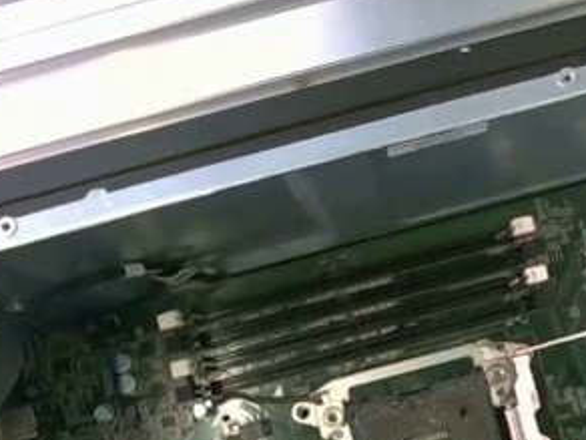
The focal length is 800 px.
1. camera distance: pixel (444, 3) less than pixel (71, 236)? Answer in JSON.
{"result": false}
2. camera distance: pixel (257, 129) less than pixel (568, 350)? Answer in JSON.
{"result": true}
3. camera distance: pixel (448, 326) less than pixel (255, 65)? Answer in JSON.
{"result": true}
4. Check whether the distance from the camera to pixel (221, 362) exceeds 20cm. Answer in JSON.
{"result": true}
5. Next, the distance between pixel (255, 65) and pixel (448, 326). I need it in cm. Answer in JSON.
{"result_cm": 15.0}
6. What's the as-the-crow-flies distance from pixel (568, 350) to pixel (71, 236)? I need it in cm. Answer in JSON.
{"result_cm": 20.5}
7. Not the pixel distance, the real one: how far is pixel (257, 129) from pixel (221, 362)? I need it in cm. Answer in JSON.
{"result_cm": 16.1}
